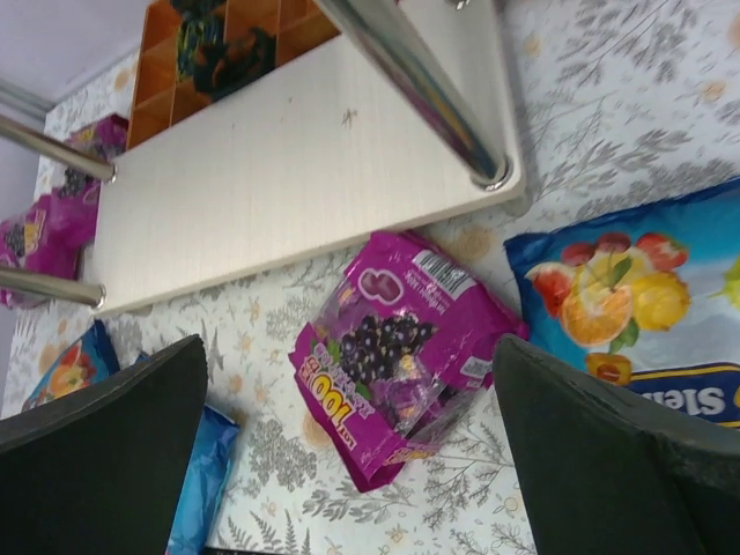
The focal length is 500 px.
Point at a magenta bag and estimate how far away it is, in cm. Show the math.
Location: (392, 355)
Edges: (330, 436), (463, 269)
Size in the image = sqrt((463 - 330)^2 + (436 - 269)^2) = 213 px
Physical size ≈ 15.8 cm
Distance from the camera = focal length * physical size / size in the image = 500 * 15.8 / 213 = 37.1 cm
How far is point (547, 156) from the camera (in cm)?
38.9
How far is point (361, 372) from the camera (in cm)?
36.2
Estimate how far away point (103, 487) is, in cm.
8.7
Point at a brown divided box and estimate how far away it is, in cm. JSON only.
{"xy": [168, 101], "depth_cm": 63.2}
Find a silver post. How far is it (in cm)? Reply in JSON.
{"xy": [372, 22], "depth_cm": 20.3}
